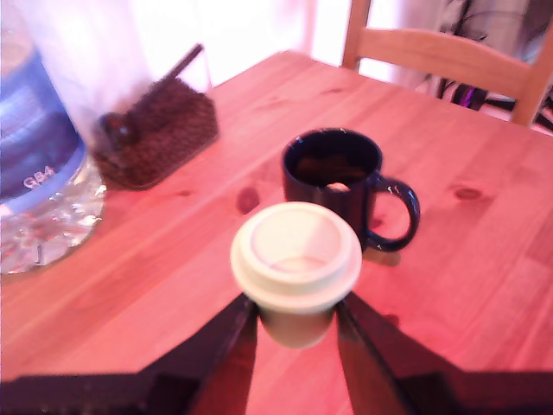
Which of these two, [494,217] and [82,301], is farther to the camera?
[494,217]

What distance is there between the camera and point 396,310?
1.040ft

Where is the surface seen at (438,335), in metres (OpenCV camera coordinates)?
(0.124, 0.098, 0.300)

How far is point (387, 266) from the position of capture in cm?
34.8

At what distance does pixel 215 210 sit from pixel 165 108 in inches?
5.74

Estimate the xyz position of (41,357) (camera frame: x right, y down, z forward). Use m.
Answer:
(-0.183, 0.118, 0.310)

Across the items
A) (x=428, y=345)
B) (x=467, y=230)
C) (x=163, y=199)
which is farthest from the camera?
(x=163, y=199)

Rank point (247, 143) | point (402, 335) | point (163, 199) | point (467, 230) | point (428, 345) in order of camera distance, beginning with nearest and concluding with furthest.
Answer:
1. point (402, 335)
2. point (428, 345)
3. point (467, 230)
4. point (163, 199)
5. point (247, 143)

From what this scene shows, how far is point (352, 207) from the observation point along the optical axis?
30.4 cm

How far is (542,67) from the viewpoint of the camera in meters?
0.524

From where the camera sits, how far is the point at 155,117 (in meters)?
0.455

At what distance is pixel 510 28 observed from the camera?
45.10 inches

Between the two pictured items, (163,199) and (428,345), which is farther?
(163,199)

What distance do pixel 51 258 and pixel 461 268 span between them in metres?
0.372

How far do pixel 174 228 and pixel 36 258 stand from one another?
125 mm

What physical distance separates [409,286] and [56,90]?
0.341 meters

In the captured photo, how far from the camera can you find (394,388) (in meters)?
0.075

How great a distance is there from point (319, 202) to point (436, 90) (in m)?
0.905

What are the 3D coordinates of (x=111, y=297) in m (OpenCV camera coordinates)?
(-0.143, 0.079, 0.345)

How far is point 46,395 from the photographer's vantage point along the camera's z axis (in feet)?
0.185

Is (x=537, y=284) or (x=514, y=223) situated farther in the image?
(x=514, y=223)

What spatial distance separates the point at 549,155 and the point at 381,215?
0.217m

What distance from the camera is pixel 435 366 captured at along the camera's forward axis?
0.079m
